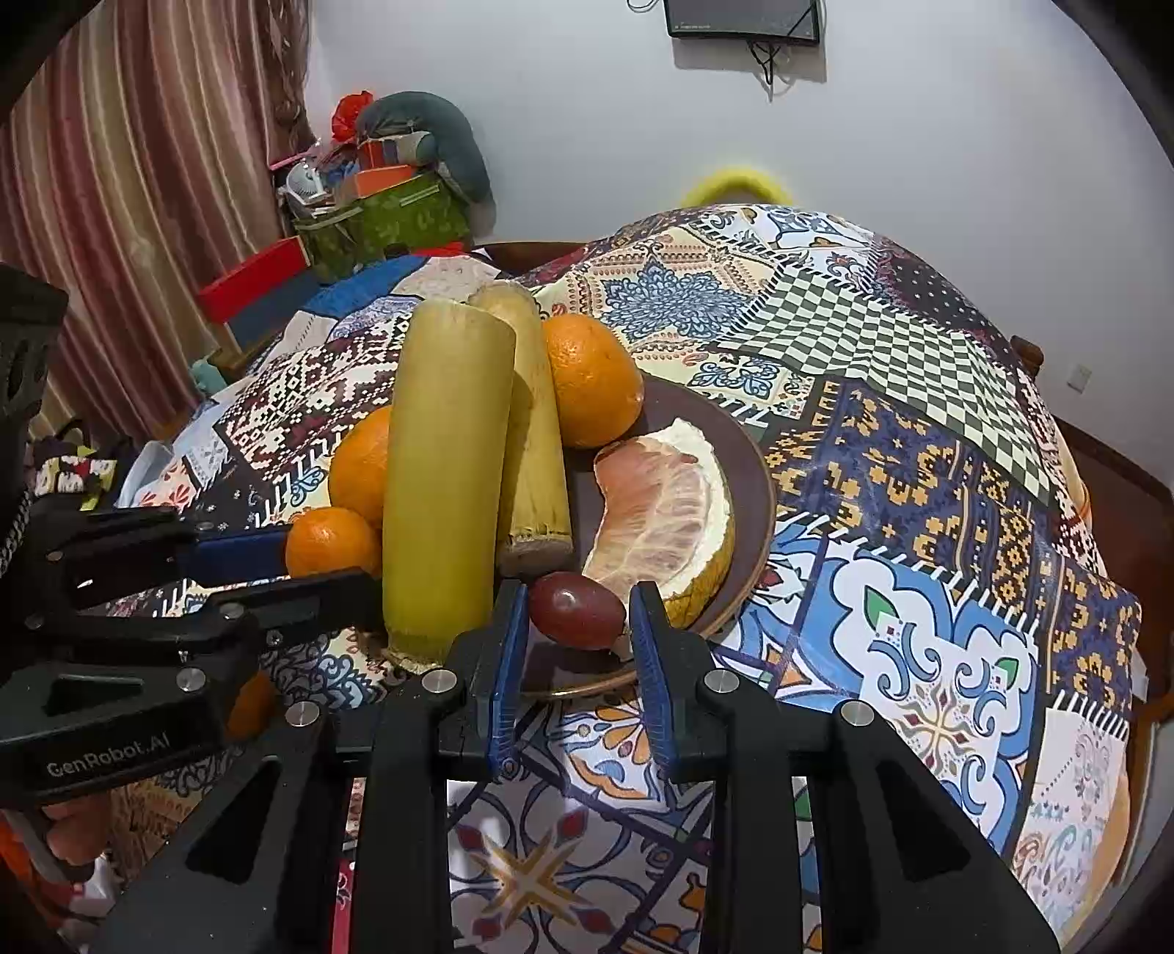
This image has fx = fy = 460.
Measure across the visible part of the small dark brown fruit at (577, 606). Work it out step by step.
Physical size ≈ 1.9 cm
Edge pixels: (561, 643), (590, 579)
Size in pixels = √((590 - 561)² + (643 - 579)²) = 70 px
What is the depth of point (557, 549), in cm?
15.5
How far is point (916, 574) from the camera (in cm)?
14.3
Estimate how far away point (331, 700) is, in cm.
14.8
